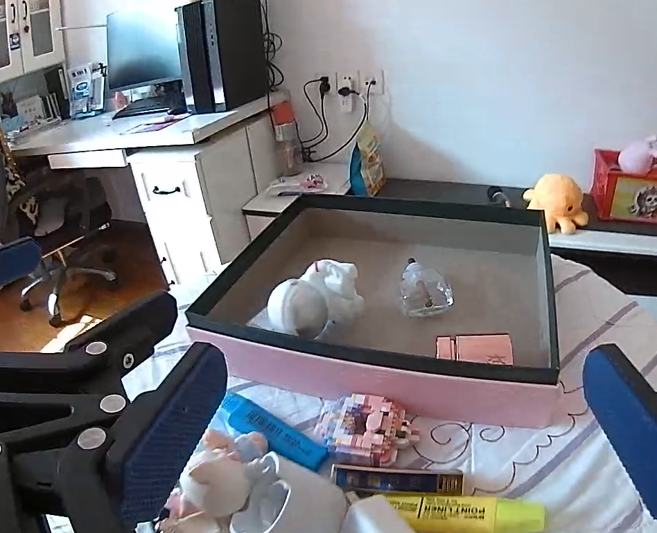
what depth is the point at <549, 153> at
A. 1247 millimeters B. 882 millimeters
A
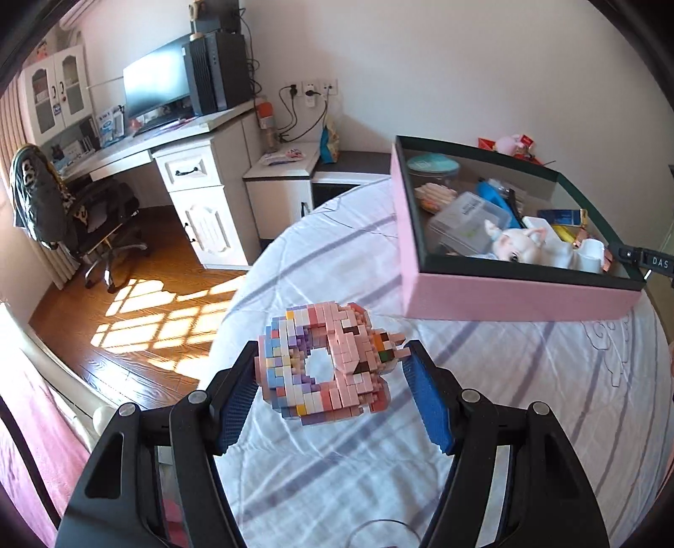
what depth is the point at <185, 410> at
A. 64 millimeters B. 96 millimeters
A
